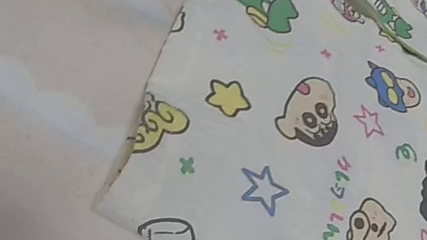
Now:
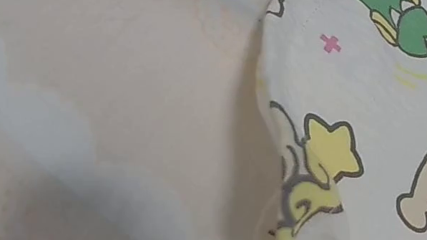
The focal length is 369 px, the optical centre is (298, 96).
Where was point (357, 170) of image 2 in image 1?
[247, 106]
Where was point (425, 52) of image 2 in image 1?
[288, 29]
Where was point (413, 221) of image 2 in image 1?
[287, 132]
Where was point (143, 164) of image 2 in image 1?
[123, 122]
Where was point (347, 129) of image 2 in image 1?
[237, 84]
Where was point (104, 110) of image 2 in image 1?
[95, 96]
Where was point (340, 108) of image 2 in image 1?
[231, 73]
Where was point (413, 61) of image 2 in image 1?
[279, 36]
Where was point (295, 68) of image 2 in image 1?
[198, 54]
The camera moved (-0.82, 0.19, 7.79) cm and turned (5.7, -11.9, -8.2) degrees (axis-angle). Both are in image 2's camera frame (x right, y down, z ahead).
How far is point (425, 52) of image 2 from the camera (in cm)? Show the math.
Same point in image 1: (288, 29)
Lens distortion: too large to triangulate
Depth ≈ 15.0 cm
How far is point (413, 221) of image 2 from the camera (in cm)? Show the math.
Same point in image 1: (287, 132)
Lens distortion: too large to triangulate
Depth ≈ 11.4 cm
